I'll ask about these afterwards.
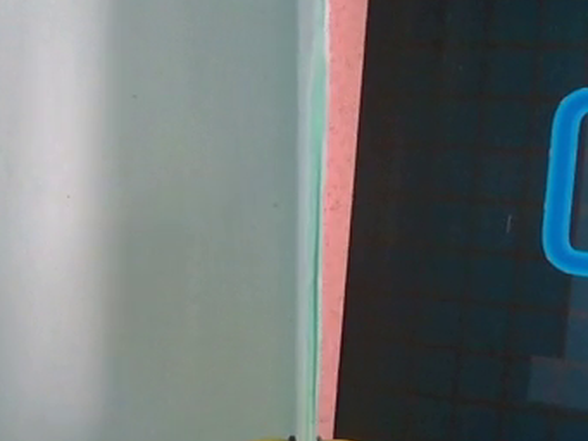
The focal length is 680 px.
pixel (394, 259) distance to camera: 20.3in
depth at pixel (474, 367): 19.7in
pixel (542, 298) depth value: 19.1in
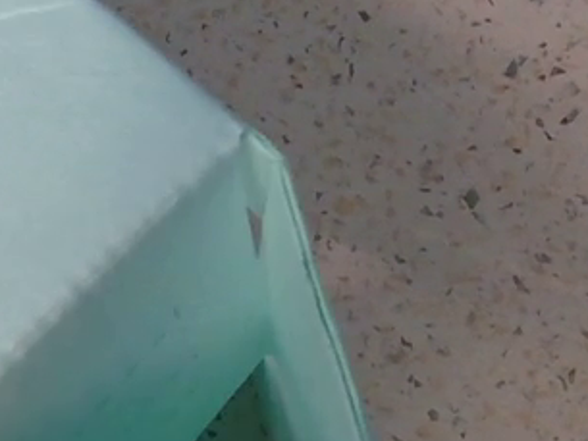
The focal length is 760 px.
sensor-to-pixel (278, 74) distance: 7.0in
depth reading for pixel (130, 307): 3.3in
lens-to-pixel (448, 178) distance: 6.9in
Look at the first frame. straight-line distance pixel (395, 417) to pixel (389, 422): 0.3in
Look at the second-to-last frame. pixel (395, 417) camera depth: 20.4in
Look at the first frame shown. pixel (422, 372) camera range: 20.1in
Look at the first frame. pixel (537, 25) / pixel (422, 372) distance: 10.5in
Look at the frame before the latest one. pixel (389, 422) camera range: 20.5in
